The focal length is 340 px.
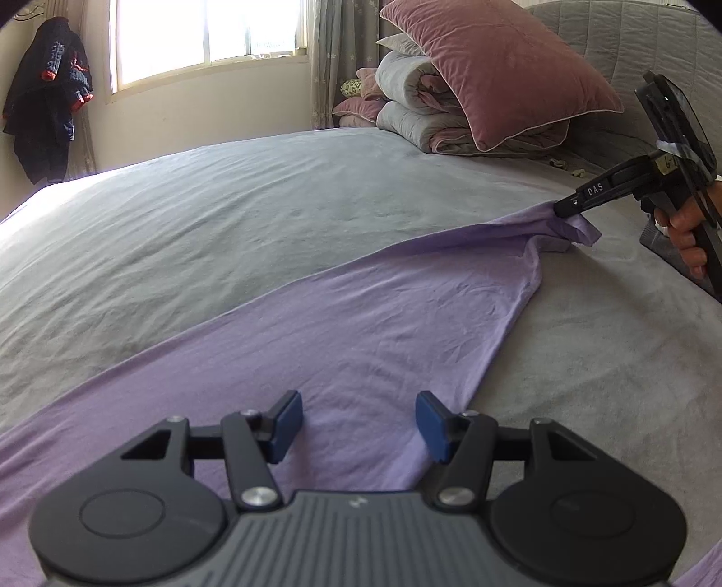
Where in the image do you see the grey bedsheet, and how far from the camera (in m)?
[225,216], 0.401 m

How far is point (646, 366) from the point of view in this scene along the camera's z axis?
0.588 ft

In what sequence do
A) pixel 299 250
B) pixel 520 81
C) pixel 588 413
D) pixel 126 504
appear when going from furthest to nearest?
1. pixel 520 81
2. pixel 299 250
3. pixel 588 413
4. pixel 126 504

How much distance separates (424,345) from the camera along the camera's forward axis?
206 millimetres

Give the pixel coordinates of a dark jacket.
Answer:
(43, 100)

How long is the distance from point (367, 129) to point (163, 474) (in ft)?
4.609

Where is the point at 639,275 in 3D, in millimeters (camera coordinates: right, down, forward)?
(329, -50, 290)

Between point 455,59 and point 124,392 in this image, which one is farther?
point 455,59

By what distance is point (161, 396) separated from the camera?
0.550 ft

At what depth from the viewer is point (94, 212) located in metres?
0.506

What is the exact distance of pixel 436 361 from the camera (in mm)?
195

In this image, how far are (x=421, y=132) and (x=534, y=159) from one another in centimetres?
34.1

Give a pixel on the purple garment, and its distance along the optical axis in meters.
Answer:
(362, 342), 0.208 meters

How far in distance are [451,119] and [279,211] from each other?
0.608 metres

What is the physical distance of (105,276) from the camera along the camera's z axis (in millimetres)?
285

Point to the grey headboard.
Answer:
(632, 49)

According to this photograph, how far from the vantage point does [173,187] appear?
0.574m

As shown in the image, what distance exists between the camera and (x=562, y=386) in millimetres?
174

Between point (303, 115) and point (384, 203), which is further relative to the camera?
point (303, 115)

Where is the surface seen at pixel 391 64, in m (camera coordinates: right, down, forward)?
(0.109, -0.829, 0.874)

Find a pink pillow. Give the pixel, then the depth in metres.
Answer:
(496,67), 0.539 metres

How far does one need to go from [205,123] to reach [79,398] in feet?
7.541

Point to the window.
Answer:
[203,31]
